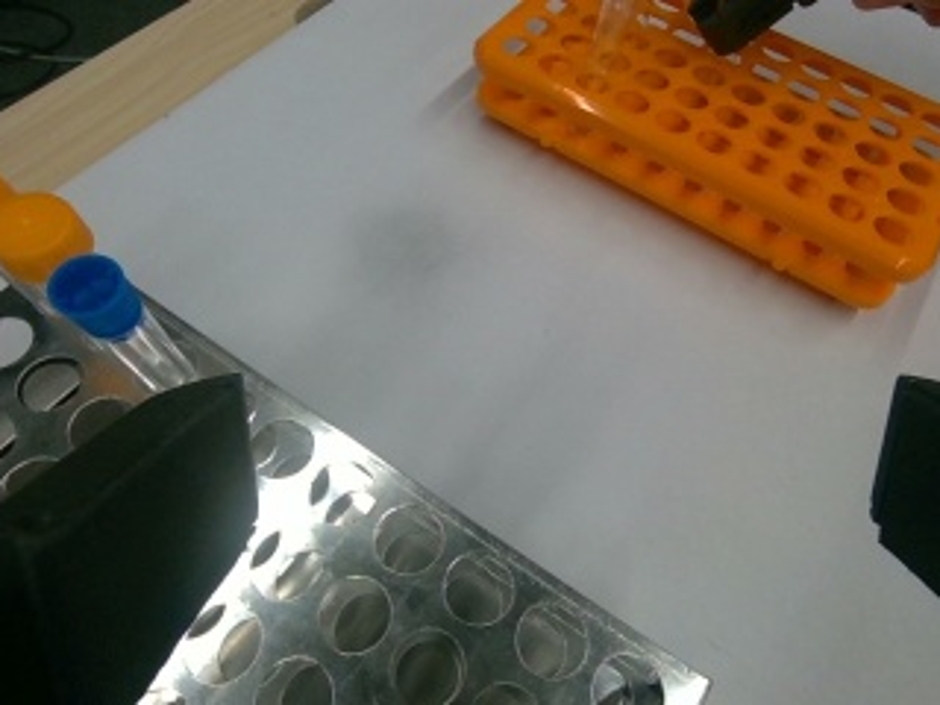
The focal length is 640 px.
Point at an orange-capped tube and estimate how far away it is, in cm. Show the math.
Location: (36, 233)
Endpoints: (11, 200), (56, 265)
Size in the image = √((56 − 11)² + (265 − 200)²) = 79 px
Real size ≈ 2.0 cm
Distance from the camera = focal length × real size ÷ size in the image = 640 × 2.0 ÷ 79 = 16.2 cm
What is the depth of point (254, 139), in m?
0.345
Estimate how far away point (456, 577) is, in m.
0.172
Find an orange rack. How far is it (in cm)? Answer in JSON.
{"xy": [809, 160], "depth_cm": 31.2}
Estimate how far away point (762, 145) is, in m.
0.306
